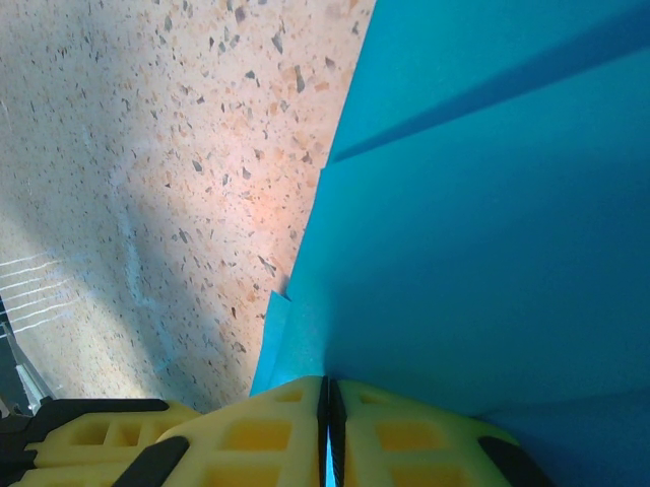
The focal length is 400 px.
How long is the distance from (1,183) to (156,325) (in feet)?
0.79

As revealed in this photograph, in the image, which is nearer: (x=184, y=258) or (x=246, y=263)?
(x=246, y=263)

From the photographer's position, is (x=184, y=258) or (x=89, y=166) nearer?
(x=184, y=258)

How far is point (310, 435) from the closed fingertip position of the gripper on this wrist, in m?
0.03

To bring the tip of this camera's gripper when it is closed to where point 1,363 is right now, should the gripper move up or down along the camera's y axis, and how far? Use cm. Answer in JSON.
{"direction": "down", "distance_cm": 13.9}

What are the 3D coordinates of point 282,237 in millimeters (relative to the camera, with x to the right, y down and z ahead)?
(-10, -2, 91)

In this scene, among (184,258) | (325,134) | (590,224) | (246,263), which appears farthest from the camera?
(184,258)

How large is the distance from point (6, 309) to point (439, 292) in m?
0.64

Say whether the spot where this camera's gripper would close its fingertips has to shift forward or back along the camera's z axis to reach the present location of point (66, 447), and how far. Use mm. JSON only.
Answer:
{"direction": "forward", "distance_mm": 24}

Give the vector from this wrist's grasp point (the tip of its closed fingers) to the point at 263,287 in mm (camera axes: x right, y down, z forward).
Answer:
(-17, -24, 9)

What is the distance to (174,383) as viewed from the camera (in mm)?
167

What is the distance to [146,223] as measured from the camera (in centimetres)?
14.0

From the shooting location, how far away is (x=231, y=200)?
100mm

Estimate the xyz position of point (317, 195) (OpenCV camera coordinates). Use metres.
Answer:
(-0.002, -0.010, 0.079)

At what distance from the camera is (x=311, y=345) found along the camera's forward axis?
0.303 ft

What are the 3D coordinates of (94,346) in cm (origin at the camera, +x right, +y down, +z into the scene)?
(-14.4, 6.2, 24.5)

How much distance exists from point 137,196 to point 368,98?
10.4 cm

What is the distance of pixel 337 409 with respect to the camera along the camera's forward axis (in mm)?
74

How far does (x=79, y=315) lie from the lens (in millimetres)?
248

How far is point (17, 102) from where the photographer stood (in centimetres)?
20.7

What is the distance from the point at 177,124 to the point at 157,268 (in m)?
0.06

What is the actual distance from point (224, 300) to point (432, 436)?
0.238 ft

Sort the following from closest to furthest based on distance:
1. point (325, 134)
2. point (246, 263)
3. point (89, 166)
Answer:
1. point (325, 134)
2. point (246, 263)
3. point (89, 166)

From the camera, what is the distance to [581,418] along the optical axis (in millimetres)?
56

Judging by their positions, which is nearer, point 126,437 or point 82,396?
point 126,437

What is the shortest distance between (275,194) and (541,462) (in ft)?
0.23

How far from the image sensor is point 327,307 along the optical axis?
0.09m
